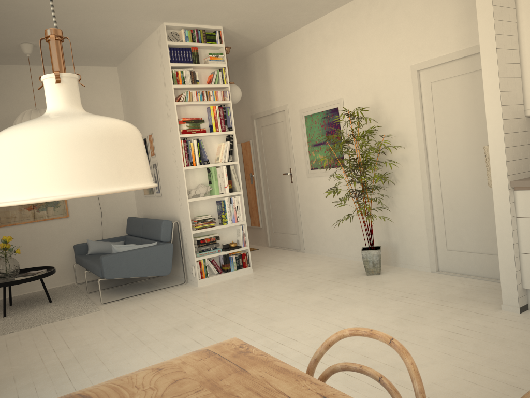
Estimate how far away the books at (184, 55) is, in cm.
516.5
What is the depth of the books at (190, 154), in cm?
517.8
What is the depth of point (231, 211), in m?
5.439
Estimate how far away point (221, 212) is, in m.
5.370
